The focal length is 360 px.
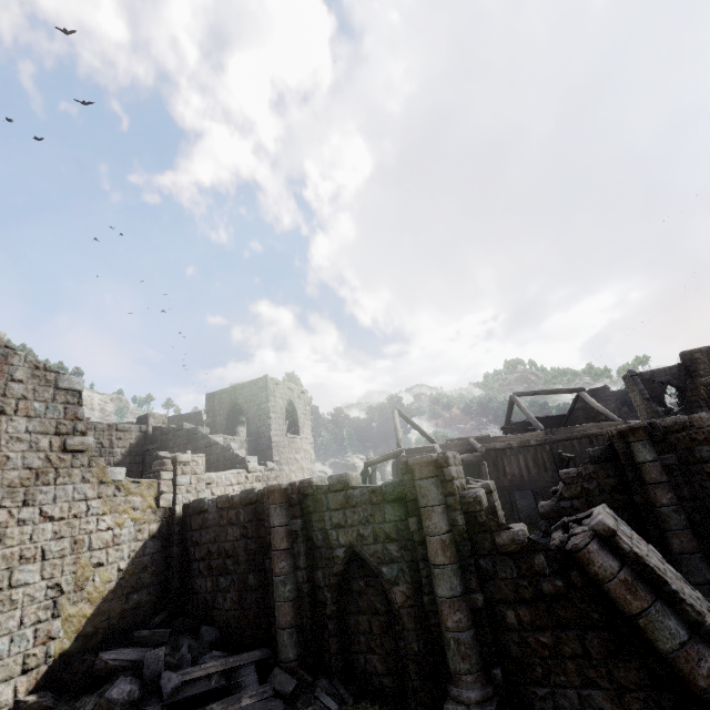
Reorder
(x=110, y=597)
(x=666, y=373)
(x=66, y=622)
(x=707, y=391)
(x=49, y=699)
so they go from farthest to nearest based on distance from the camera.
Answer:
(x=666, y=373)
(x=707, y=391)
(x=110, y=597)
(x=66, y=622)
(x=49, y=699)

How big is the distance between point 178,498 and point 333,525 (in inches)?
255

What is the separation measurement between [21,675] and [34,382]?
23.8 ft

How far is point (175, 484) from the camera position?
42.4 feet

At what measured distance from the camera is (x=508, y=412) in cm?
2872

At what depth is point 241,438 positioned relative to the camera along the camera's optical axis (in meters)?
24.1

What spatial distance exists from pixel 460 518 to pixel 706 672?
435cm

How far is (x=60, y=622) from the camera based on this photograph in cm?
934

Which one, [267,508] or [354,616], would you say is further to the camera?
[267,508]

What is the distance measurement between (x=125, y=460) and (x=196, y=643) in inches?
556

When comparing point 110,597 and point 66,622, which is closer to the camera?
point 66,622

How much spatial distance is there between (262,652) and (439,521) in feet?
20.4

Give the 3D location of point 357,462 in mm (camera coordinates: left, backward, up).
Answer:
(-358, -45781, -13806)

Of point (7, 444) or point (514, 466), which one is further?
point (514, 466)

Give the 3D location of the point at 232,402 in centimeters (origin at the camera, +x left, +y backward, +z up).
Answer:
(946, -2741, -364)

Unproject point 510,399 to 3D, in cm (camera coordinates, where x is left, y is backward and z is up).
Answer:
(-1220, -2778, -352)

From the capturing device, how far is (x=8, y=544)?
892 cm

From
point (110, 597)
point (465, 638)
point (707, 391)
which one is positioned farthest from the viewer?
point (707, 391)

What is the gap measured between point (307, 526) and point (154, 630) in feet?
17.2

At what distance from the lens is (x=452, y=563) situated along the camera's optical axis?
7.96 m

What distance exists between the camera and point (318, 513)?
10.3 metres

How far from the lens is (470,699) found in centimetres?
704

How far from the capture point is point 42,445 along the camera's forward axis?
1013cm
